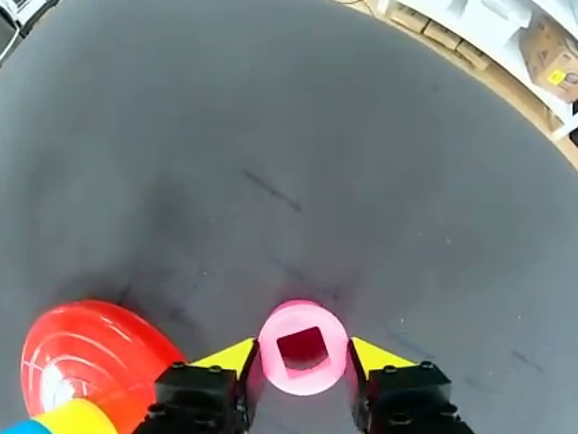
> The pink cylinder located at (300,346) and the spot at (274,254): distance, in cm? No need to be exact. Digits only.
7
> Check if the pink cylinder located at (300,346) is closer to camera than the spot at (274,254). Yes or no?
yes
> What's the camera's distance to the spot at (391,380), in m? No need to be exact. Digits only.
0.07
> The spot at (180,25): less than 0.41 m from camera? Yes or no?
yes
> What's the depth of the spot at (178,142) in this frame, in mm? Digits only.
182
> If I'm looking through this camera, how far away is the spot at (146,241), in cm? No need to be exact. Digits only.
17
